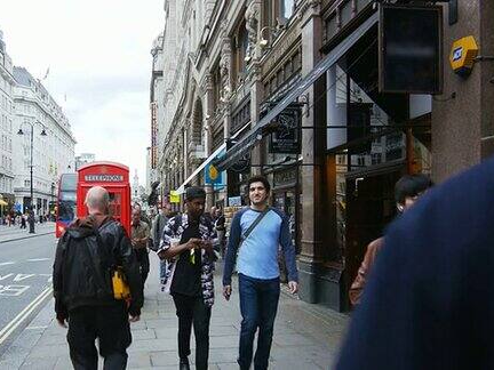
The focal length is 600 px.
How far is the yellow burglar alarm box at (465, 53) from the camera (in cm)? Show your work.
Edges: (472, 35), (458, 74)
True size ≈ 41.0 cm
Apparent size = √((472 - 458)² + (74 - 35)²) = 41 px
Distance from the camera = focal length · true size / apparent size = 600 · 41.0 / 41 = 600.0 cm
